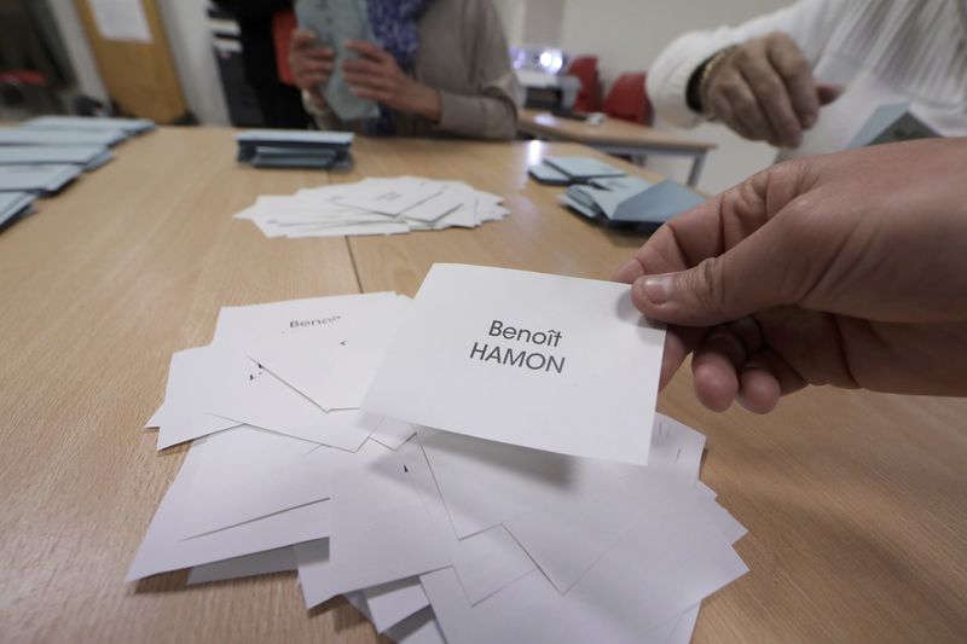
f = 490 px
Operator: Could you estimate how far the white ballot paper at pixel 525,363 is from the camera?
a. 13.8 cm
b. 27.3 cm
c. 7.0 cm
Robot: b. 27.3 cm
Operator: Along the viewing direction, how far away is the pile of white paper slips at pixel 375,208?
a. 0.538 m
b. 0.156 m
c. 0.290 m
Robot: a. 0.538 m
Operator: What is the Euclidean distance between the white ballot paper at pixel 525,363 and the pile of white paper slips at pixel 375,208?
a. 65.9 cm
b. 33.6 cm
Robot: b. 33.6 cm
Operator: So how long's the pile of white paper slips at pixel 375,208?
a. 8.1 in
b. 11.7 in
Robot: b. 11.7 in
